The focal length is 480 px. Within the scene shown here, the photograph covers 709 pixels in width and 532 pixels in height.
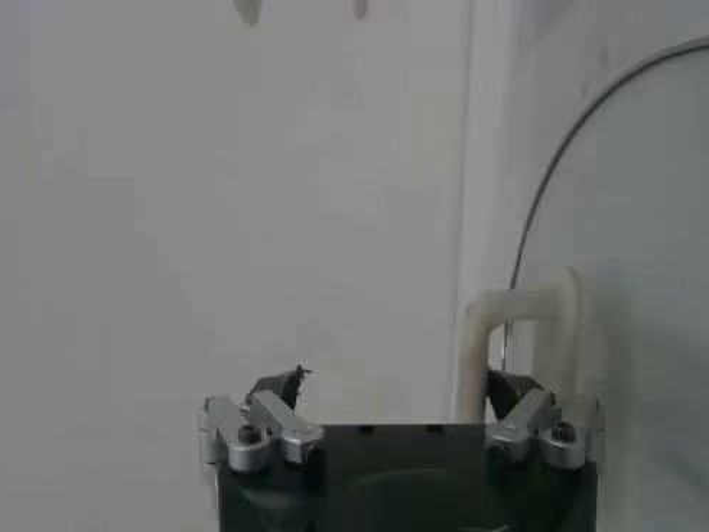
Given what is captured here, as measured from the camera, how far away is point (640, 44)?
8.50 inches

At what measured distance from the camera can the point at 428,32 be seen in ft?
1.808

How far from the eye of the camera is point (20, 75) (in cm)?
50.5

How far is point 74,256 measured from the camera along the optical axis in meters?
0.509

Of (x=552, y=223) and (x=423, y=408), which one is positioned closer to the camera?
(x=552, y=223)

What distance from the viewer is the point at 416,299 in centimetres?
55.1

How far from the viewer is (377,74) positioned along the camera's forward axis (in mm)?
547

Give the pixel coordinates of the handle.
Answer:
[524, 340]

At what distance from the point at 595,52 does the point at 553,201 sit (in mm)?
88

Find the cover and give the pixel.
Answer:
(582, 174)

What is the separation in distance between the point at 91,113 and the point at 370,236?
329 millimetres

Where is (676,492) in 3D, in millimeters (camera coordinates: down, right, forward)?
(84, 120, 172)

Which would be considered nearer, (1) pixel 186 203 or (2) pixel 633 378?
(2) pixel 633 378

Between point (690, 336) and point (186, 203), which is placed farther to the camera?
point (186, 203)

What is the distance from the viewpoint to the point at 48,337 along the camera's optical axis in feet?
1.672

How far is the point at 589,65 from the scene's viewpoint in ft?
0.857

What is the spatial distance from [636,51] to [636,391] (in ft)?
0.514

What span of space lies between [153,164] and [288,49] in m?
0.198

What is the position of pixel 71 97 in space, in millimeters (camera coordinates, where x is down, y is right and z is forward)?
(-179, -302, 512)
